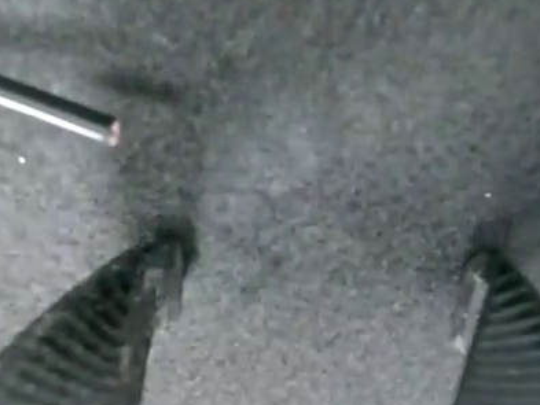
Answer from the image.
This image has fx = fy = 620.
The range from the camera to the point at (341, 264) is 12.6 cm.
The estimated depth of the point at (139, 62) from the camera is 9.8 cm.
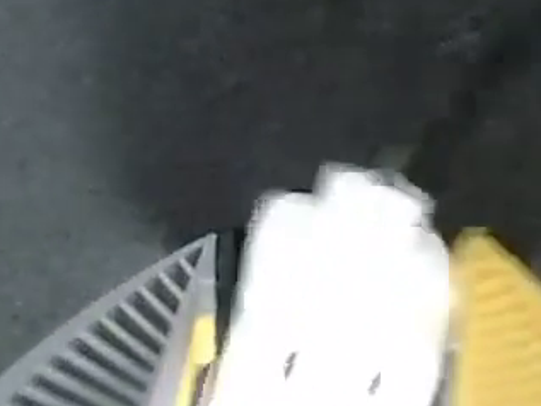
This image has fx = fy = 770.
The range from the camera to the point at (118, 313) is 11.1 cm.
The estimated depth of the point at (110, 248) from the camera is 11.3 cm.
